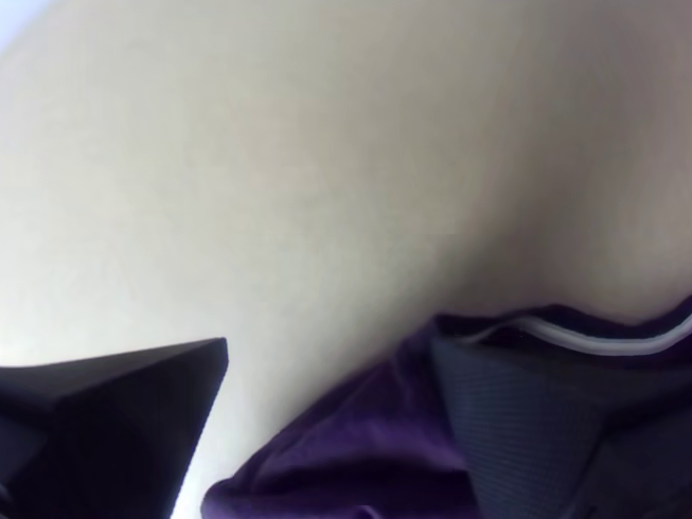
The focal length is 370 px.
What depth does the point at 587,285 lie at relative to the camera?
6.17 inches

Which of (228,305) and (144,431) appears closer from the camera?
(144,431)

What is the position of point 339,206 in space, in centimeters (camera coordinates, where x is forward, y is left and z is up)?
(16.8, 0.3, 2.5)

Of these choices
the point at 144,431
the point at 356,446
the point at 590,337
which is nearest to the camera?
the point at 144,431

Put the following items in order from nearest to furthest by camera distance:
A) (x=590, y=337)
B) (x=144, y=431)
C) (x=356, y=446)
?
1. (x=144, y=431)
2. (x=356, y=446)
3. (x=590, y=337)

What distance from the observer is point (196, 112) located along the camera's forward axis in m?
0.177

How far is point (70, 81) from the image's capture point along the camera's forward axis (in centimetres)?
18.9

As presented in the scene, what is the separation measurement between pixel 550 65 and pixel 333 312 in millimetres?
184

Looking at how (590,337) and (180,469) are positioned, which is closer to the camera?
(180,469)

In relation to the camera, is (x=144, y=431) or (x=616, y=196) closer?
(x=144, y=431)

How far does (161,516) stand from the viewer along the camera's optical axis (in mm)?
67

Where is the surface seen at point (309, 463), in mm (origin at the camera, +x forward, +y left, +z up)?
(126, 13, -79)

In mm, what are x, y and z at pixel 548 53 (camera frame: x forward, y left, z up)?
(165, -120, 119)

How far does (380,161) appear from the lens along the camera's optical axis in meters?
0.168

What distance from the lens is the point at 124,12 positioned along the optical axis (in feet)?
0.620

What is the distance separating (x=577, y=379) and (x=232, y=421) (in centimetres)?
16.0

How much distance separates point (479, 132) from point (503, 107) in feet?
0.073

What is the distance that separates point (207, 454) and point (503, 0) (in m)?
0.316

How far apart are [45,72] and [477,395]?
1.160ft

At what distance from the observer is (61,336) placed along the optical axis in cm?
17.7

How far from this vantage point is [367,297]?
0.541 feet

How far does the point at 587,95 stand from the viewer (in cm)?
16.2

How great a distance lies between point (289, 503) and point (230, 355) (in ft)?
0.255
